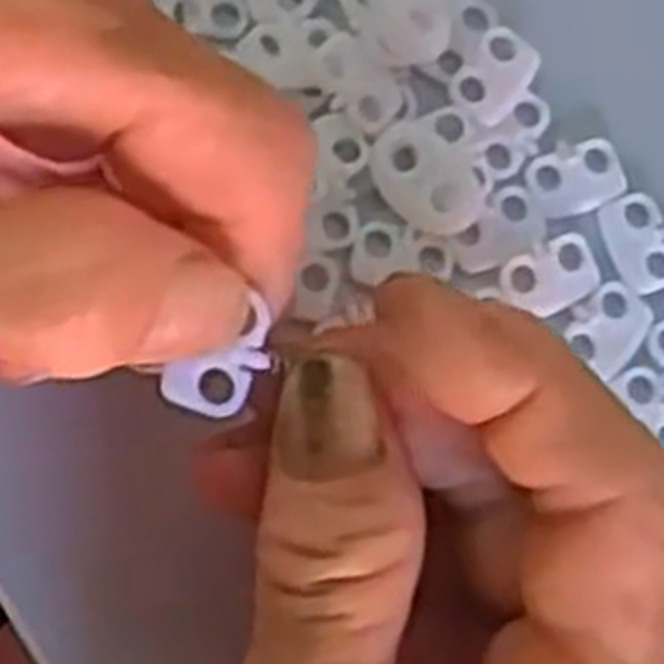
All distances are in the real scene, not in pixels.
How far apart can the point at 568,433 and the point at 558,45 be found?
0.365 feet

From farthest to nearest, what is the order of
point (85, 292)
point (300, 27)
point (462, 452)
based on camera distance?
1. point (300, 27)
2. point (462, 452)
3. point (85, 292)

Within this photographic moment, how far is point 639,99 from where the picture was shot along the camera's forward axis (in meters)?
0.281

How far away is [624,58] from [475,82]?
3.2 centimetres

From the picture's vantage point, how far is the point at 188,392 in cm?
20.4

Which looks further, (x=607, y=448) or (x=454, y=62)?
(x=454, y=62)

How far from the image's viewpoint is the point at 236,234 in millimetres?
196

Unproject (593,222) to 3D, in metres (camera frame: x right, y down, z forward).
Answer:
(0.048, -0.020, 0.273)

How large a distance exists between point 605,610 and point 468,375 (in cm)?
3.4

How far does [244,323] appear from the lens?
19.9 centimetres

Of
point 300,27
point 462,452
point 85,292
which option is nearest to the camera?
point 85,292

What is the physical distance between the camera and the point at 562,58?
27.9 centimetres

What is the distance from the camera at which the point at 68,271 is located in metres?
0.177

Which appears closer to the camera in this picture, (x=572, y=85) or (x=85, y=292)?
(x=85, y=292)

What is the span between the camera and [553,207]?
27.2cm

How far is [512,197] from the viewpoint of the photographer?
0.270 meters

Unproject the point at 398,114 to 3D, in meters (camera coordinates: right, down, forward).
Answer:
(0.012, -0.039, 0.267)

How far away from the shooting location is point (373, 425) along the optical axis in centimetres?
19.8

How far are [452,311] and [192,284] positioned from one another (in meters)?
0.034

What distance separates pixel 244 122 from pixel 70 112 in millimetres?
21

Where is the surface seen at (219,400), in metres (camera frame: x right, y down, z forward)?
(-0.015, 0.009, 0.204)
